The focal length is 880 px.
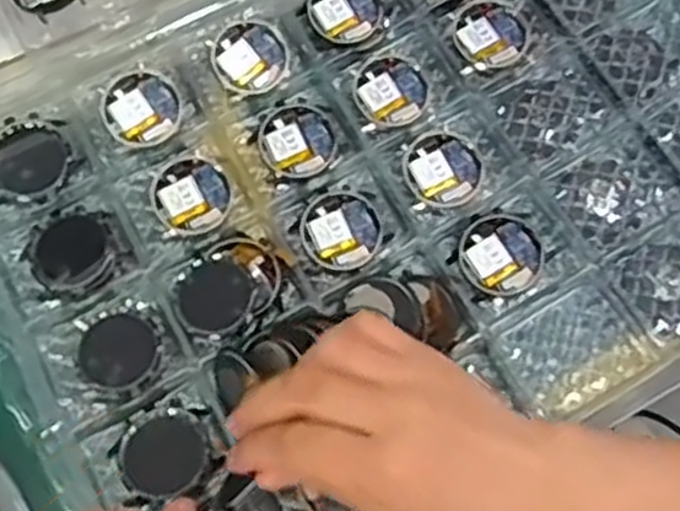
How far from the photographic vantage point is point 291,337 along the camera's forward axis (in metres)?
0.443

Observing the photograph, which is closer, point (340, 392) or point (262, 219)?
point (340, 392)

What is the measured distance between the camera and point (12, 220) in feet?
1.573

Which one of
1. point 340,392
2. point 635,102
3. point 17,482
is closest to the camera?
point 340,392

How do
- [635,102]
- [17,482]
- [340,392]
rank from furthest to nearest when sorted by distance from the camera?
[635,102]
[17,482]
[340,392]

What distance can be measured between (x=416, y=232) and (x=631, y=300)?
0.119 m

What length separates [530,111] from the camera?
50.8 centimetres

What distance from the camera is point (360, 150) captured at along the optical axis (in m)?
0.500

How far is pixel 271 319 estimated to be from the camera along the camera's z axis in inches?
18.72

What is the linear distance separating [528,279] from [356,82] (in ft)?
0.484

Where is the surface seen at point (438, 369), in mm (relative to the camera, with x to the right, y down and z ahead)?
(42, 47, 385)

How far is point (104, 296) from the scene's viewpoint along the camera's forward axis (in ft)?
1.531

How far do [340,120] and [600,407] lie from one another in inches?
8.13

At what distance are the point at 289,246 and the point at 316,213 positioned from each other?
2.4 centimetres

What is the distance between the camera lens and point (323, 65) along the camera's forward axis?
509 mm

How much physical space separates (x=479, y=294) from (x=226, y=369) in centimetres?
13.9

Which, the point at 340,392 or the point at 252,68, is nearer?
the point at 340,392

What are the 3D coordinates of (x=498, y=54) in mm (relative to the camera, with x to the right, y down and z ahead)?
(95, -119, 512)

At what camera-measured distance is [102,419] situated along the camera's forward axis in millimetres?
454

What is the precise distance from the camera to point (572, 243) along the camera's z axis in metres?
0.487

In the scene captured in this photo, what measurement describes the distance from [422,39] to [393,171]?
3.42 inches

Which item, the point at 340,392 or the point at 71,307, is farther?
the point at 71,307

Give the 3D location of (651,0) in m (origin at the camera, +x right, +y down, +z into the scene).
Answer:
(0.190, -0.155, 0.524)
